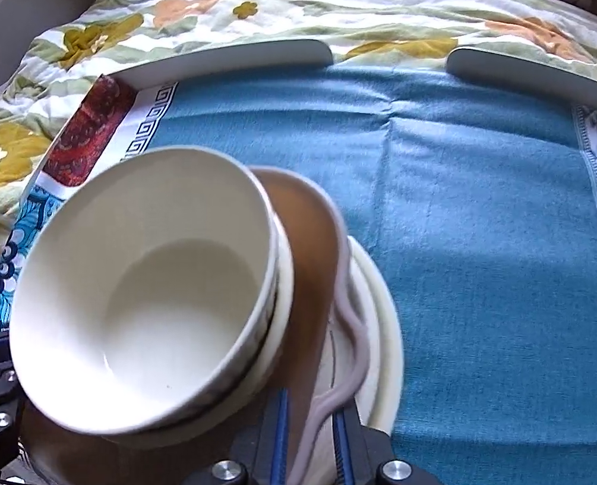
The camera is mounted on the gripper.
Looking at this photo, what's the depth of the blue woven cloth @ (514,236)? Measure in meters. Just the number. Answer: 0.205
What's the distance from my viewpoint to the cream flat plate @ (387,343)? Measure in meters. Just the number. Answer: 0.150
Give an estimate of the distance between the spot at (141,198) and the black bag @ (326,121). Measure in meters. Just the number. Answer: Black bag not visible.
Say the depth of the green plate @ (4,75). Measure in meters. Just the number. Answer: Not in view.
